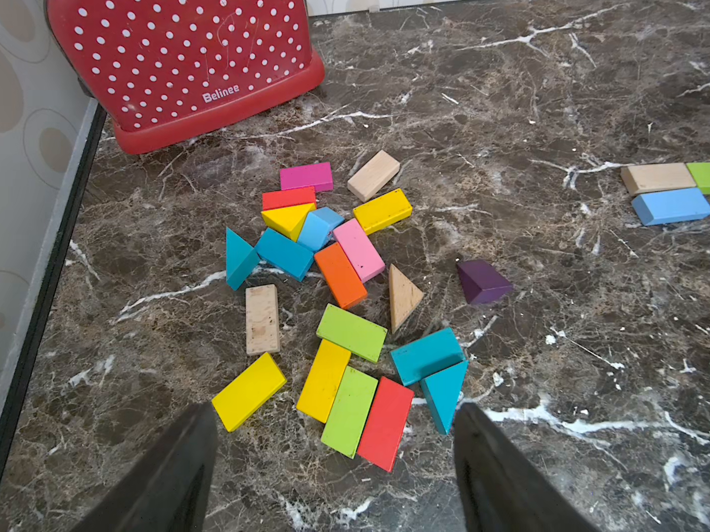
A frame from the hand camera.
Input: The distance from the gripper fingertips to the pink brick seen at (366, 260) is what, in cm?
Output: 25.0 centimetres
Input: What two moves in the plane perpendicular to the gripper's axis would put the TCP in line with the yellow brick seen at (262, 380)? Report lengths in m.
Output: Left 0.060 metres / down 0.158 metres
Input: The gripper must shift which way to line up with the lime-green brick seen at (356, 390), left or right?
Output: Right
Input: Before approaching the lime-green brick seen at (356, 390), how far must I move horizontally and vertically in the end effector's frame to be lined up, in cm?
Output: Right 2.3 centimetres / down 15.8 centimetres
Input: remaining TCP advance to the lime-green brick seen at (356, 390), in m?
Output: 0.138 metres
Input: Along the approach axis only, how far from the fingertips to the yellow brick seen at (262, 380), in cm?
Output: 14.9 centimetres
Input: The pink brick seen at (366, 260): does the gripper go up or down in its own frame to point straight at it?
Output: Down
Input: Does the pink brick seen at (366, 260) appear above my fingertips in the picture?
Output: Yes
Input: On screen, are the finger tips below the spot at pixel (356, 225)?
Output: Yes
